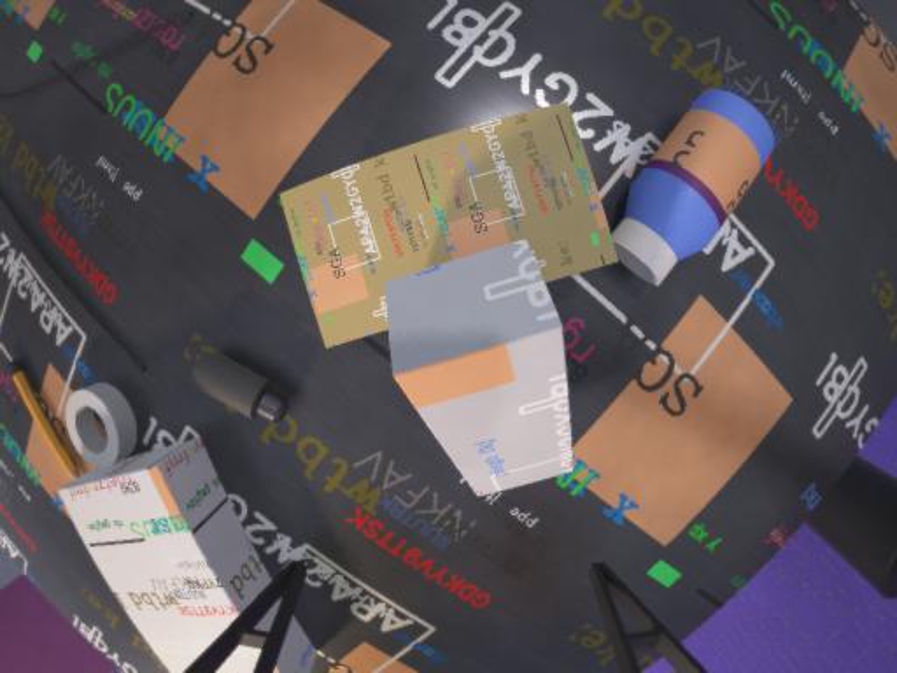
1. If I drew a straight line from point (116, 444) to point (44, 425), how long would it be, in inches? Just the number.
4
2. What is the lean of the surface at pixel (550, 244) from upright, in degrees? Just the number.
90
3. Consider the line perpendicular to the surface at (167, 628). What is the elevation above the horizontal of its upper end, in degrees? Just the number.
90
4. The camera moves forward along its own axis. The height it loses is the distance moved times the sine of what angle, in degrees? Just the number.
80
